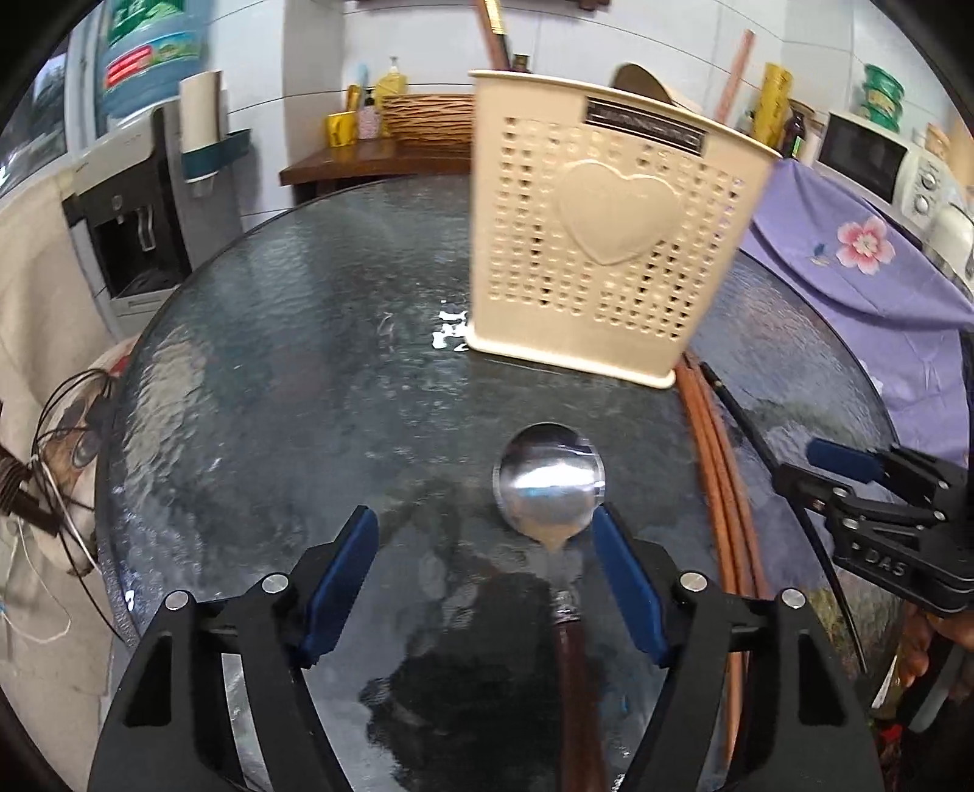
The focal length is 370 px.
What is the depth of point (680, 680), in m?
0.045
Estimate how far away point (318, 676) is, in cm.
10.0
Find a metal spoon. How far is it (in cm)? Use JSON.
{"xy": [551, 494], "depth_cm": 14.2}
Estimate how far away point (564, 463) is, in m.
0.146
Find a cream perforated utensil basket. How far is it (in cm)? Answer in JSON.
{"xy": [609, 244], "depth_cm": 15.4}
